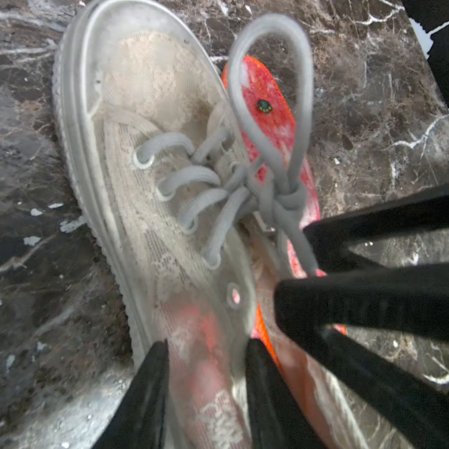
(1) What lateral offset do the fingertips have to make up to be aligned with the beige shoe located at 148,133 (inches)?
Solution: In the left-right direction, the beige shoe located at 148,133 is displaced from the claw by 1.0 inches left.
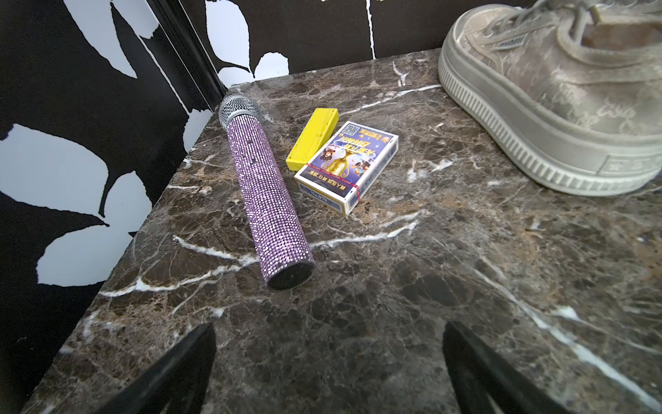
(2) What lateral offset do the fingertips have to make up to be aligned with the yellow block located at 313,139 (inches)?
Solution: In the left-right direction, the yellow block located at 313,139 is displaced from the claw by 0.5 inches left.
